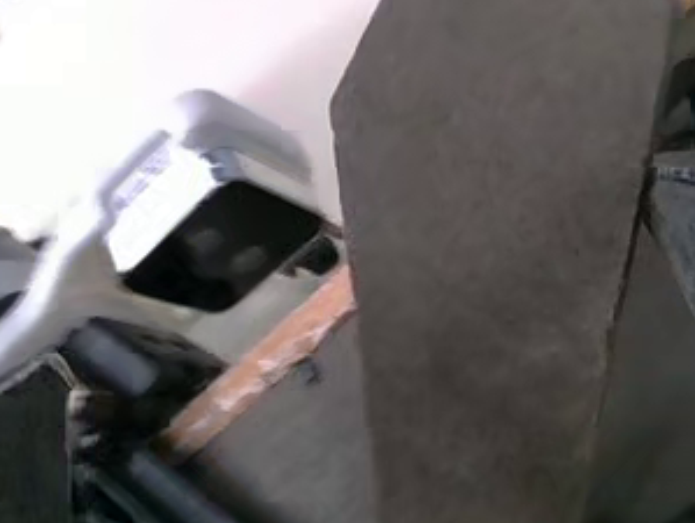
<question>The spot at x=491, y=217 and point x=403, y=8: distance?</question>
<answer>My estimate is 27 mm.</answer>
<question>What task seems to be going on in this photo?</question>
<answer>Unclear; no obvious task is visible</answer>
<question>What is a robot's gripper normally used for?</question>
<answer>Grasping and holding objects</answer>
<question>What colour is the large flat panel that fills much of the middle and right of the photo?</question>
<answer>The large flat panel is greyish brown.</answer>
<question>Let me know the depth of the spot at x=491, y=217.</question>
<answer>I'd estimate 105 mm.</answer>
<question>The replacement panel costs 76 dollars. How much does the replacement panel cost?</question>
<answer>The replacement panel costs 76 dollars.</answer>
